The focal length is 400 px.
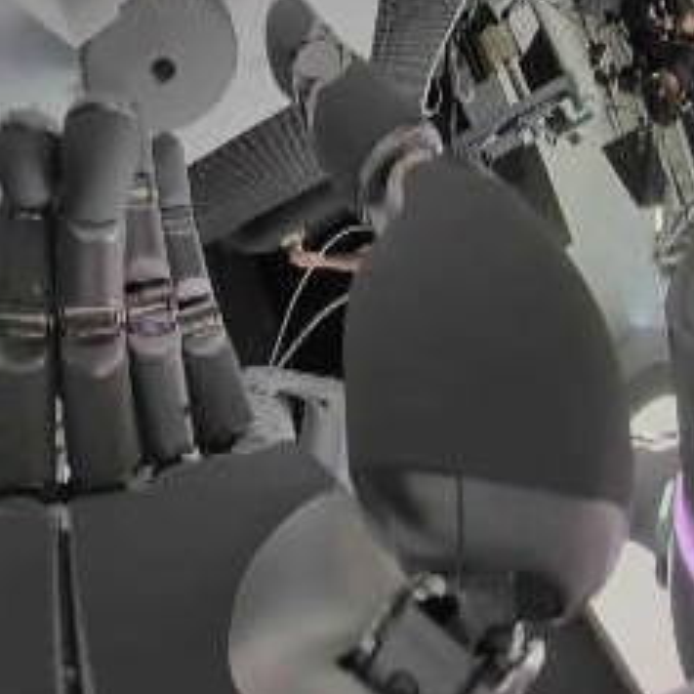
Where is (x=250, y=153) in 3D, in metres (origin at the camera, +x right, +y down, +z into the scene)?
(-0.091, -0.147, 0.348)

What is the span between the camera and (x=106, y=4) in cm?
8.1

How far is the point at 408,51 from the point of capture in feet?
1.005

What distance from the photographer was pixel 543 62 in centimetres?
115.1

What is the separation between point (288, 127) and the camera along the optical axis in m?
0.331

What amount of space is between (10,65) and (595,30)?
3.111 meters

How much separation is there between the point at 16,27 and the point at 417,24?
10.83 inches

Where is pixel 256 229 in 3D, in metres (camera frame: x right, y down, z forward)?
(-0.350, -0.362, 1.474)

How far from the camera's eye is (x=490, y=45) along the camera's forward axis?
1205 millimetres

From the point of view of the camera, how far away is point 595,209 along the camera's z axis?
2.726 meters

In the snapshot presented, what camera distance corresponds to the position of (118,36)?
0.095 m

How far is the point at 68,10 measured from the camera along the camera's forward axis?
0.249ft

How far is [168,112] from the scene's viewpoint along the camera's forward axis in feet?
0.434

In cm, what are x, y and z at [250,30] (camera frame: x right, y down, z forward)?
(-4.4, -12.2, 15.9)

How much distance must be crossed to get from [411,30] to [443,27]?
5.2cm
